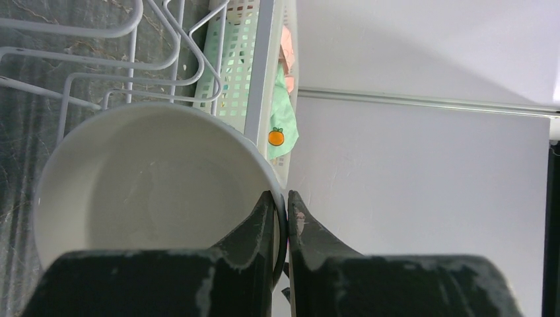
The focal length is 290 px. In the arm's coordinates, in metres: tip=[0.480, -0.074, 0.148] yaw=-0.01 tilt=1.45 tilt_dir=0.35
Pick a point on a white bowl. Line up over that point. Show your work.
White bowl: at (148, 191)
Spot straight below the gripper: (141, 185)
Gap right in the picture: about 0.002 m
Gap up in the picture: about -0.005 m
Picture right, in the arm's axes = (cos(yaw), sin(yaw)) = (cos(-0.01), sin(-0.01)) = (1.000, -0.010)
Picture up, in the arm's axes = (-sin(yaw), cos(yaw)) = (0.010, 1.000)
Move = gap right * picture right + gap up * picture up = 0.002 * (1.000, -0.010) + (-0.005) * (0.010, 1.000) = (0.002, -0.005) m
New position = tip + move = (0.480, -0.074) + (0.002, -0.005) = (0.482, -0.079) m
Distance to move = sqrt(0.002^2 + (-0.005)^2) = 0.005 m
Lined up before the move (within 0.02 m)? 0.005 < 0.02, so yes
